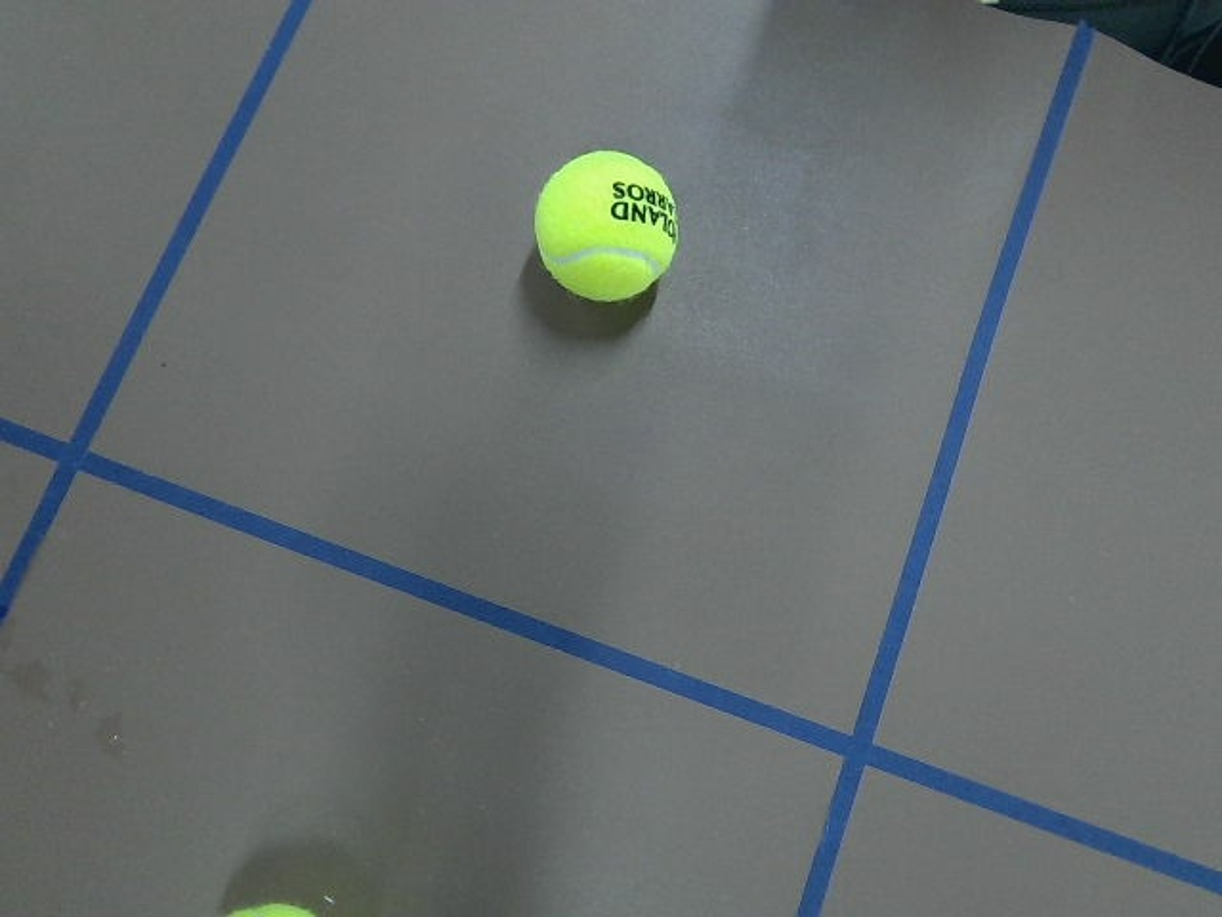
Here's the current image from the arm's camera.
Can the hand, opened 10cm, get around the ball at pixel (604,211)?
Yes.

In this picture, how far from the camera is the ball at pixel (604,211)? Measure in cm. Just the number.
38.9

